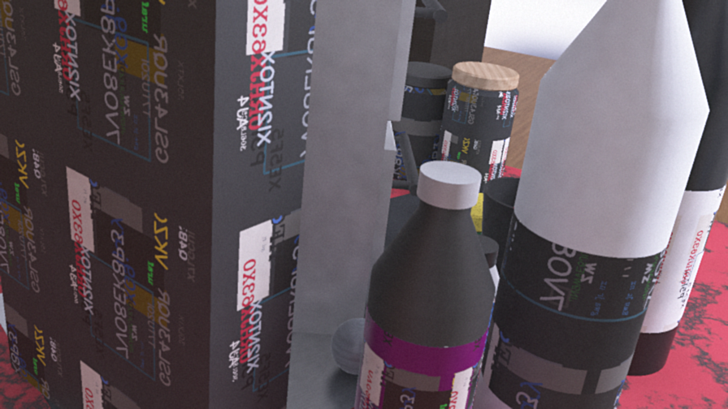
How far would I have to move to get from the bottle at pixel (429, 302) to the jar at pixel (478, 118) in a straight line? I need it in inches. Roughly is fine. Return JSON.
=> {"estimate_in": 18}
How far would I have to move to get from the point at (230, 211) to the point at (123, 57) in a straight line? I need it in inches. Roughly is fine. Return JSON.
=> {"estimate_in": 3}
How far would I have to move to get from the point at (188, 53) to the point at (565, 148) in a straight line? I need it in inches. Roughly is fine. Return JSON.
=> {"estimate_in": 8}
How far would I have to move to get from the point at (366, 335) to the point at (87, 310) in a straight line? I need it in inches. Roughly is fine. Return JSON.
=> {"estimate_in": 6}
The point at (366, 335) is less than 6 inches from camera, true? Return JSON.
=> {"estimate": false}
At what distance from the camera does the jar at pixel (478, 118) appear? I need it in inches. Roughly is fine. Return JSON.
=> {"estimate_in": 30}
